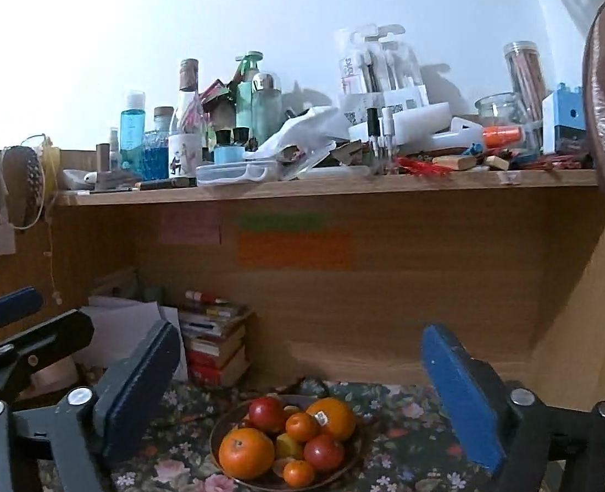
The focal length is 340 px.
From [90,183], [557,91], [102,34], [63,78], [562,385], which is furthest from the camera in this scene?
[63,78]

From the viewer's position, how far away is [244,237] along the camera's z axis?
0.585m

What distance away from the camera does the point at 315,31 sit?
1.616 ft

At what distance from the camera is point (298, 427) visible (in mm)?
356

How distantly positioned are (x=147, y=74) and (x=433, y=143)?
0.601 metres

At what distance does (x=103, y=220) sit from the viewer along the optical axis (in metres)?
0.587

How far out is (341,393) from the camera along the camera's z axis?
1.747 ft

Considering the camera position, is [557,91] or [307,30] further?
[307,30]

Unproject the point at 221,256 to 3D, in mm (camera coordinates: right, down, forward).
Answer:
(-148, 20, 605)

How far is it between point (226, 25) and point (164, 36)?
15.6cm

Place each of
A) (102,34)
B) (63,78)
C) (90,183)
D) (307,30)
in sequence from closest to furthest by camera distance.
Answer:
(90,183) < (307,30) < (102,34) < (63,78)

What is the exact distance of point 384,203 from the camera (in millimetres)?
505

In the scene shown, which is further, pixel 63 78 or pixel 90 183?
pixel 63 78

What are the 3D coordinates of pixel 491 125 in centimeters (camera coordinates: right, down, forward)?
(22.7, -14.3, 34.2)

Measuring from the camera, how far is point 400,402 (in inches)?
19.27

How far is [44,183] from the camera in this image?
15.96 inches

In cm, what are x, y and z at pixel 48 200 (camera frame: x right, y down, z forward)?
(-39.4, -6.8, 41.4)

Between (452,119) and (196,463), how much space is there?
52.6 cm

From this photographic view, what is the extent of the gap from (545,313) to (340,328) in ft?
1.120

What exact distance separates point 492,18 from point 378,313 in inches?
21.08

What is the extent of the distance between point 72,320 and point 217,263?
0.485 m

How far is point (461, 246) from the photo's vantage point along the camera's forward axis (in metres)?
0.478

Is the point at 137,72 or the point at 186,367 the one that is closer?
the point at 186,367
